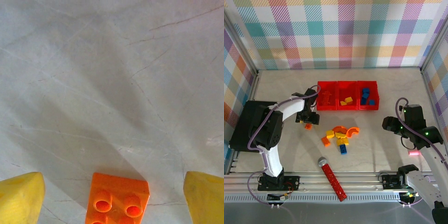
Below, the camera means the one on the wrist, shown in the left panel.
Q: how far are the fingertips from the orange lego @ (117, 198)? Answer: 0.011 metres
